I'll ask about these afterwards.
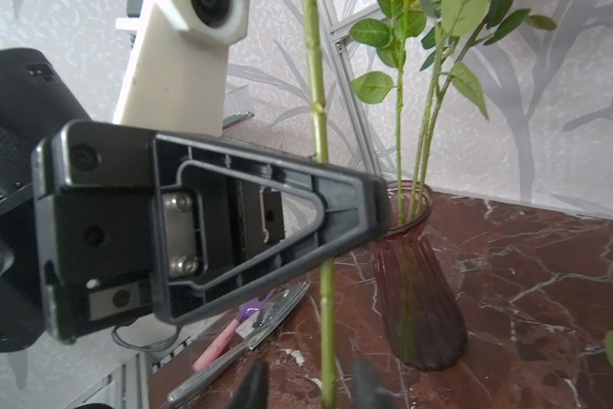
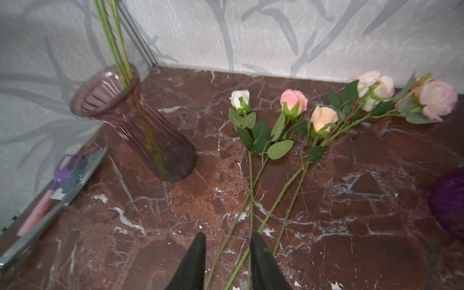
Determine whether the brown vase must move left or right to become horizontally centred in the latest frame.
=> right
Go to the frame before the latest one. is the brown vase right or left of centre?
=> right
